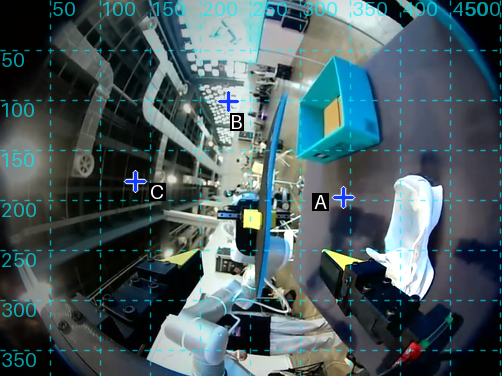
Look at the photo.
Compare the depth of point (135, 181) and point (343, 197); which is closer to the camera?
point (343, 197)

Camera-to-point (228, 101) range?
roughly 6.56 metres

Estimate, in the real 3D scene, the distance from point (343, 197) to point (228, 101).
roughly 7.52 metres

